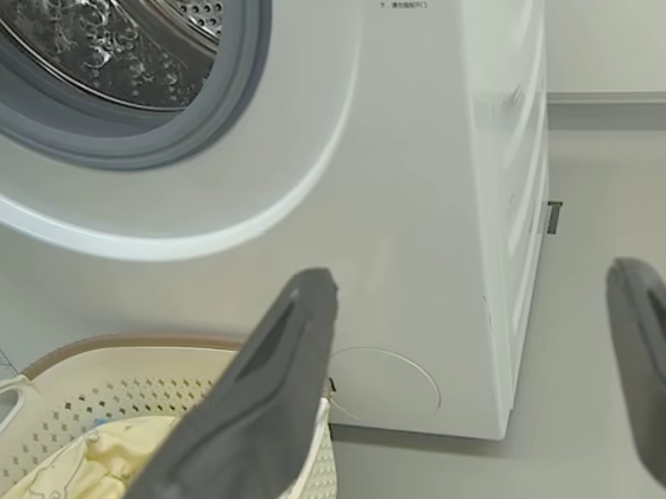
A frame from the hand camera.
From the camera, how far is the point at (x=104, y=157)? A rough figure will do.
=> About 22 inches
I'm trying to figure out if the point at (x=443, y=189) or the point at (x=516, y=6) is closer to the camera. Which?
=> The point at (x=443, y=189)
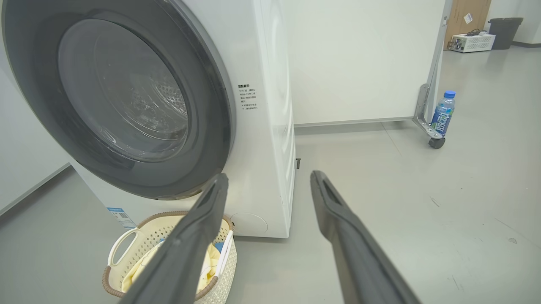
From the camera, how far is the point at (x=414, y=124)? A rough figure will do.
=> About 41 inches
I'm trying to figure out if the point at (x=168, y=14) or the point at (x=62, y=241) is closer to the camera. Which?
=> The point at (x=168, y=14)
